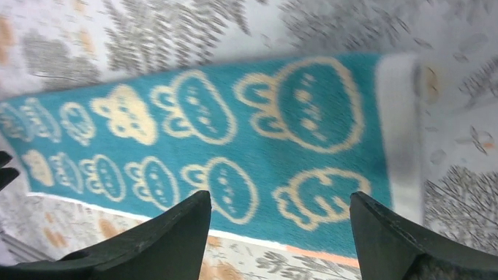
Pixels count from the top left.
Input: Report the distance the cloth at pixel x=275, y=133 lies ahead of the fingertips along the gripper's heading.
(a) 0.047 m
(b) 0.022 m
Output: (a)
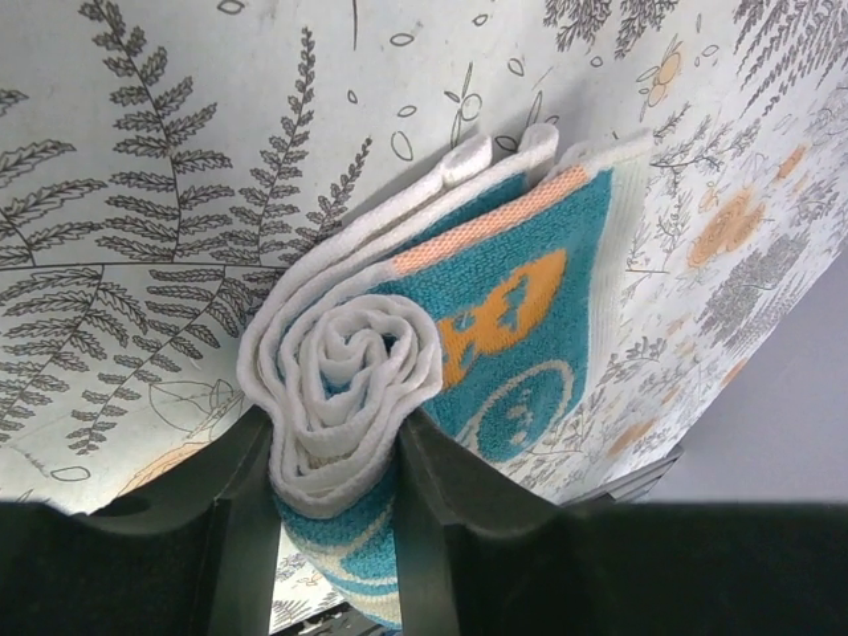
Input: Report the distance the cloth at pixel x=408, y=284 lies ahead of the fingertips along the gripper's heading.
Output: 0.016 m
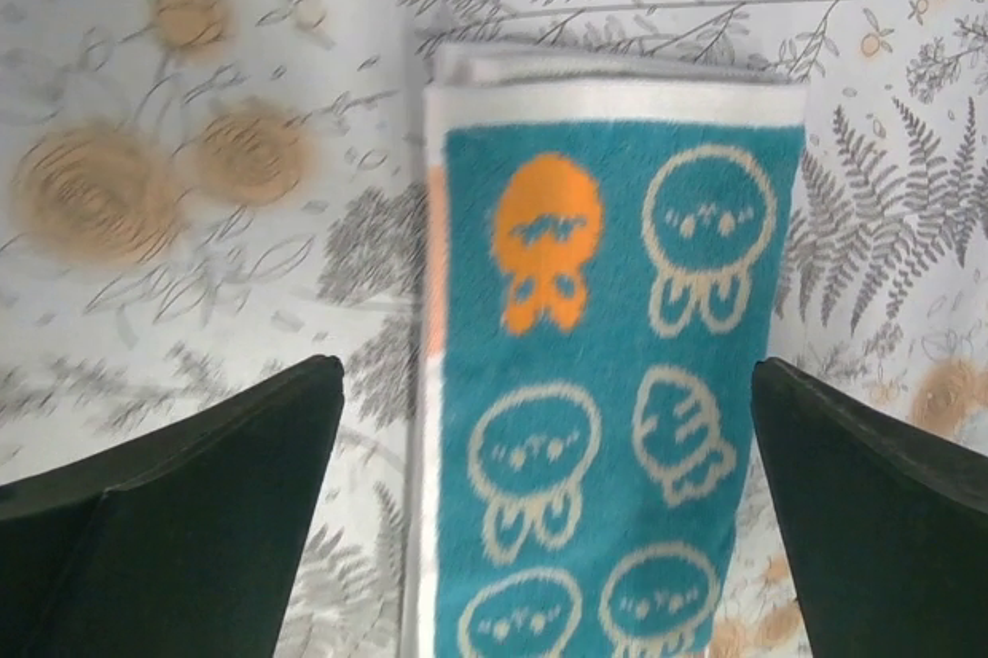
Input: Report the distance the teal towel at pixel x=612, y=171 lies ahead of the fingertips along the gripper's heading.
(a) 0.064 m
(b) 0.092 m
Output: (b)
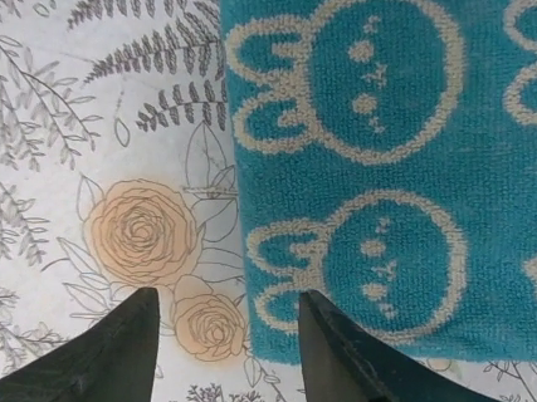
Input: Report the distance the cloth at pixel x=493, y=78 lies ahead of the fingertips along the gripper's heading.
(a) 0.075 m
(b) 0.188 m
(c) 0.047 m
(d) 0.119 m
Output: (c)
